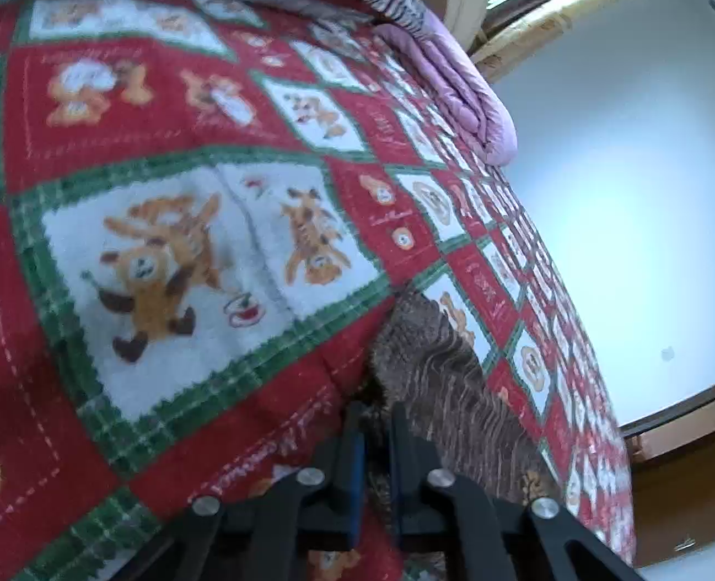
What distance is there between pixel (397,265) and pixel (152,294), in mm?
146 mm or so.
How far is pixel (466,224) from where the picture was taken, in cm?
Its depth is about 35.5 cm.
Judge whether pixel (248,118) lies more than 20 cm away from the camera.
No
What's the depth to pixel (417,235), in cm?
Depth: 24.6 cm.
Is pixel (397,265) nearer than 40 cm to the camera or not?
Yes
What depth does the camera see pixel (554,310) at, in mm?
580 mm, roughly.
